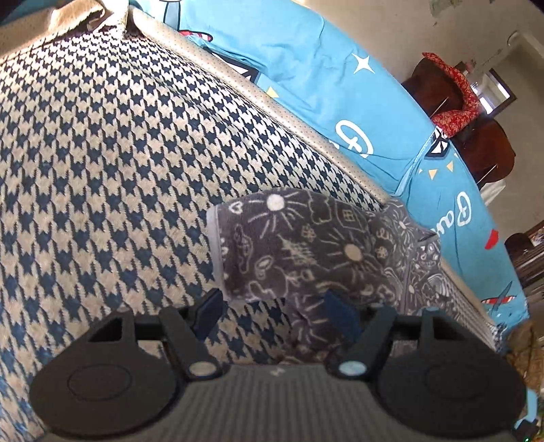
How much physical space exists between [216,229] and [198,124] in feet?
0.458

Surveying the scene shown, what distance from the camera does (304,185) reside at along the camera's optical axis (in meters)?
0.321

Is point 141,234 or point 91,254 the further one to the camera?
point 141,234

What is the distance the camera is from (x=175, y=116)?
24.4 cm

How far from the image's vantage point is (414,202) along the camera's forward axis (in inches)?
17.43

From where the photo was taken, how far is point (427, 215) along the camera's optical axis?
18.02 inches

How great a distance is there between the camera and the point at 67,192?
14.8cm

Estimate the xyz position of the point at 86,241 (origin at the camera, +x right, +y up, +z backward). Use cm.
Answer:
(-14.0, -0.6, -14.7)

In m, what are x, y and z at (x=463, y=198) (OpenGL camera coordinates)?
(0.396, 0.074, -0.427)

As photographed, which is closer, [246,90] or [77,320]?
[77,320]

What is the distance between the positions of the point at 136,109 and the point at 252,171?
0.152m

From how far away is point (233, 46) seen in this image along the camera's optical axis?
1.031ft

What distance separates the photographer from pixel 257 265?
0.630ft

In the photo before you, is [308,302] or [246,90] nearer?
[308,302]

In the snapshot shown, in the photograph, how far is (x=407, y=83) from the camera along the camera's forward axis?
117.1 cm

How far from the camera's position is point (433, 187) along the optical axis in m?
0.423

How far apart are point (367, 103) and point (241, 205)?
0.302 meters

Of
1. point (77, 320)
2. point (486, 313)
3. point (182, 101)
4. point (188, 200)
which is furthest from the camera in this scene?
point (486, 313)

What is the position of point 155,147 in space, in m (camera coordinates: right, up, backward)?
(-0.121, 0.086, -0.219)

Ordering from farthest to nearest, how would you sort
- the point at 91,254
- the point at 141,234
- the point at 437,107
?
1. the point at 437,107
2. the point at 141,234
3. the point at 91,254

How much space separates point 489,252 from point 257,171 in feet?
2.078

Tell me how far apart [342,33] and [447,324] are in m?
0.434

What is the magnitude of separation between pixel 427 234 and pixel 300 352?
35.5 centimetres
